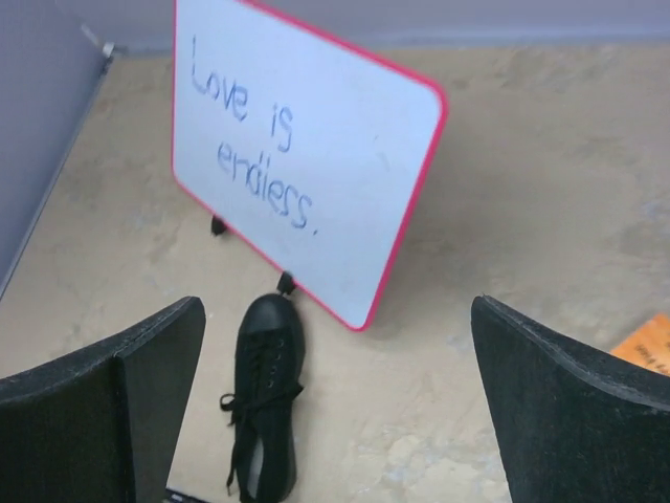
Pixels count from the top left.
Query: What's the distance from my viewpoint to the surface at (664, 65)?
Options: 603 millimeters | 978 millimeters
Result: 603 millimeters
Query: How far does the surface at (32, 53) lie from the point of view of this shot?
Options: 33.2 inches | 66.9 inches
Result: 33.2 inches
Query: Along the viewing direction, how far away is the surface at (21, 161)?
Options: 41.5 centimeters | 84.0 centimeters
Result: 84.0 centimeters
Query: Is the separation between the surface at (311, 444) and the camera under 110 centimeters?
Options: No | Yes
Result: Yes
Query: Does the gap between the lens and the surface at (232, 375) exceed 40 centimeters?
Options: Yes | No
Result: Yes
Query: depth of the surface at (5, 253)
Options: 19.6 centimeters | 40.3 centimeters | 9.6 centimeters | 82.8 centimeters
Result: 82.8 centimeters
